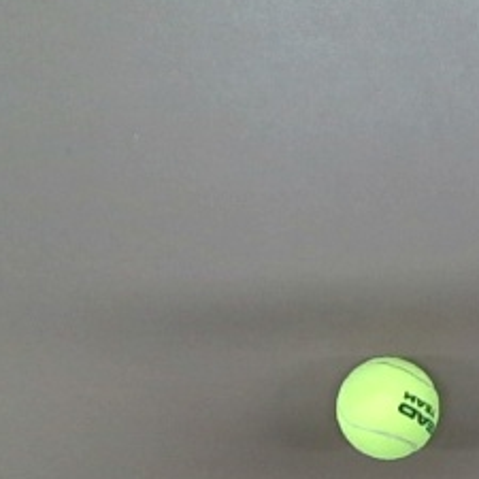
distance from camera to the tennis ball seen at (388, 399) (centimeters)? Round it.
48cm, roughly.
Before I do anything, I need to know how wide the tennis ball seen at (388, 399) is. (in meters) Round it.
It's about 0.06m across.
